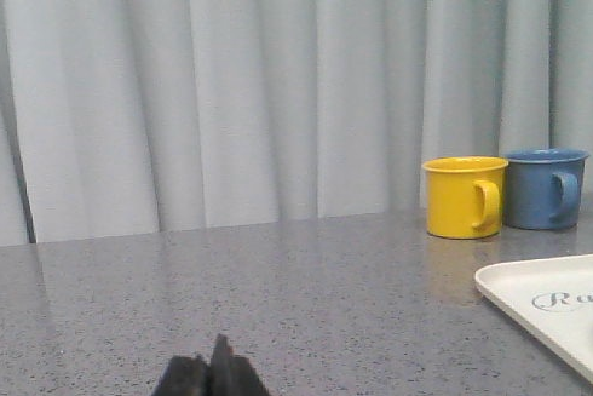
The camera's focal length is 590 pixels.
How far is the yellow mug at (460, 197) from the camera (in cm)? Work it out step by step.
Actual size ~ 6.7 cm
Edge pixels: (427, 197), (501, 197)
Apparent size = 501 - 427 = 74 px
Distance from the camera = focal length * actual size / apparent size = 590 * 6.7 / 74 = 53.4 cm
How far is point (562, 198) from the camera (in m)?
0.546
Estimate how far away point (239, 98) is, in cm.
67.2
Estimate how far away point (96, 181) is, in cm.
70.2
